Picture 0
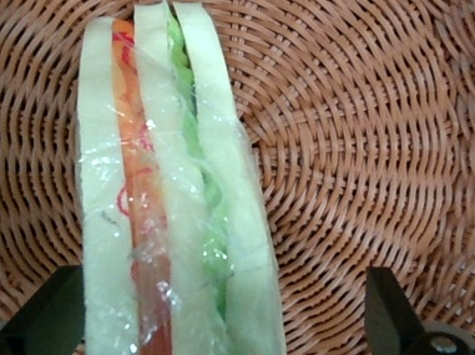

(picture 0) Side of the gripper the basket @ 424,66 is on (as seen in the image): right
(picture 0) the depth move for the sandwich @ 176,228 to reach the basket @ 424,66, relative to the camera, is farther
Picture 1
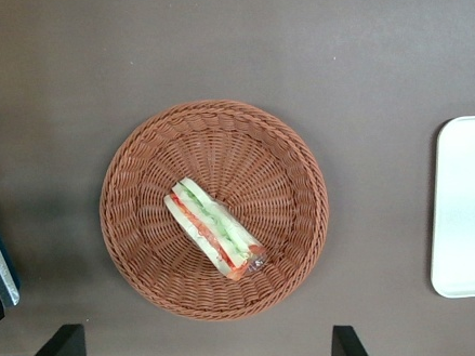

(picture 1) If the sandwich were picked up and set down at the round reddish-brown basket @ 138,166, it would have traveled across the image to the left.
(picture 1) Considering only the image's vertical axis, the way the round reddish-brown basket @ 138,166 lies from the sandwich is up.
